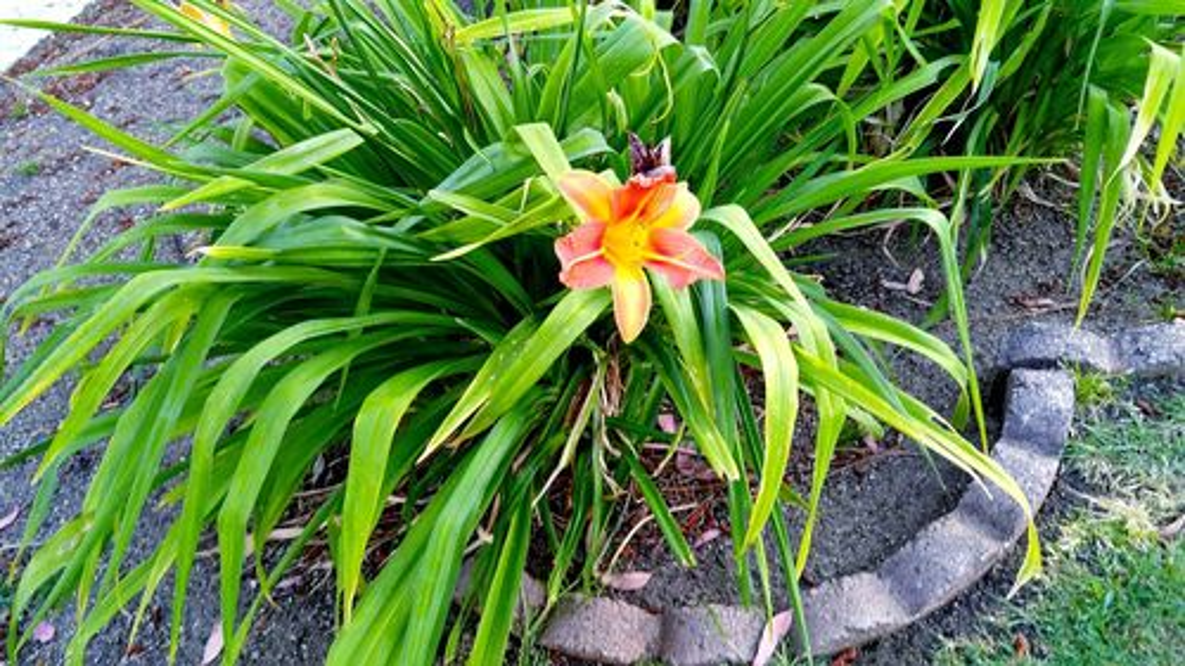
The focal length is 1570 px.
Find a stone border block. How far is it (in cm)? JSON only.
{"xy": [603, 631], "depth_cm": 165.0}
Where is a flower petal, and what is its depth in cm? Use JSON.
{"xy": [631, 304], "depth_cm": 127.9}
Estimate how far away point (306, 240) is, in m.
1.444
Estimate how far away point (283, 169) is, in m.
1.488
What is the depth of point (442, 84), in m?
1.629
